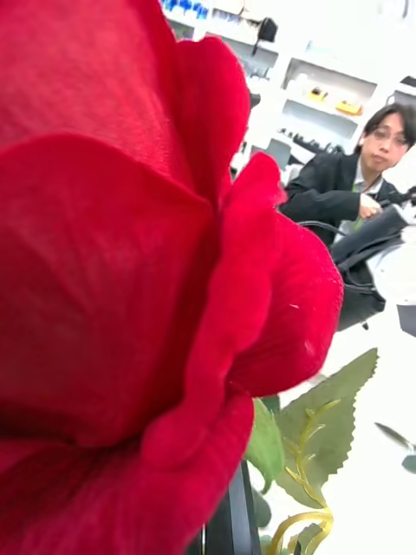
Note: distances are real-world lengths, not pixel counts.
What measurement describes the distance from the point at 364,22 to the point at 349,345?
5216mm

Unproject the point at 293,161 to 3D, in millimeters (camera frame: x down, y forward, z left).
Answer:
(-1084, 3165, -814)

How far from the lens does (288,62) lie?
463.0 centimetres

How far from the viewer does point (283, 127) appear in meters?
4.881

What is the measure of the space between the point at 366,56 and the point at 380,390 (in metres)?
5.185

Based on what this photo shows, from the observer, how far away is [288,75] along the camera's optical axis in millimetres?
4703

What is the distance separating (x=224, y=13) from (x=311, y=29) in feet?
3.908

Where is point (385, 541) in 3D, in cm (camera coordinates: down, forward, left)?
(33.3, 42.4, -22.5)

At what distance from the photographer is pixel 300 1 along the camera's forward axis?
442.6 cm

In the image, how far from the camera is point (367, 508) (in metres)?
0.455

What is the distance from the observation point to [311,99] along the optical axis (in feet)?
15.391

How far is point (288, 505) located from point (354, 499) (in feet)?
0.355

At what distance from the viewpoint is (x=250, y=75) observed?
15.635 ft

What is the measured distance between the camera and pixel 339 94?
4.582 m

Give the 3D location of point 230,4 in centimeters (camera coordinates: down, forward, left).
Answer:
(-368.0, 452.3, -32.2)

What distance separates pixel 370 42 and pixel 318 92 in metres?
0.818

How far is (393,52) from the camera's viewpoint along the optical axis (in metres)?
4.330

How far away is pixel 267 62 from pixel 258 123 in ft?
8.537
